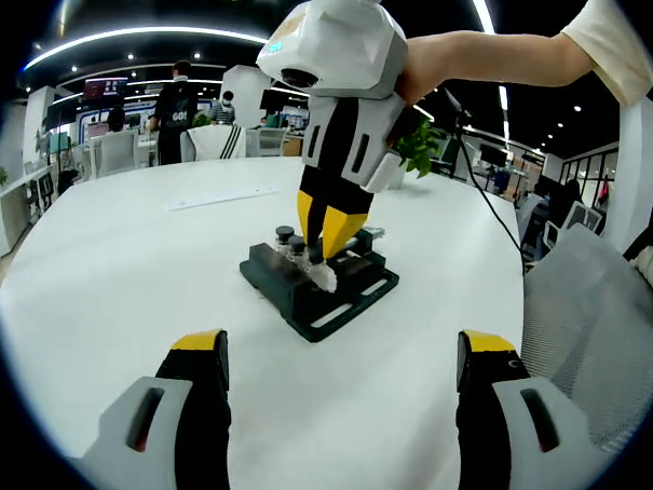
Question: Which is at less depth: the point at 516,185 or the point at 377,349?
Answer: the point at 377,349

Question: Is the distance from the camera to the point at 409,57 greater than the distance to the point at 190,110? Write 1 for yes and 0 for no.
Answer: 0

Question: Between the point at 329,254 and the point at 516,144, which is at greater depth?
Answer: the point at 516,144

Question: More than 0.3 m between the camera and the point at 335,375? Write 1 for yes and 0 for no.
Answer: 0

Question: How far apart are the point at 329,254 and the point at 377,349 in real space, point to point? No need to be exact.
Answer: about 0.10 m

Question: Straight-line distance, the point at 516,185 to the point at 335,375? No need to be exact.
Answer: about 5.85 m

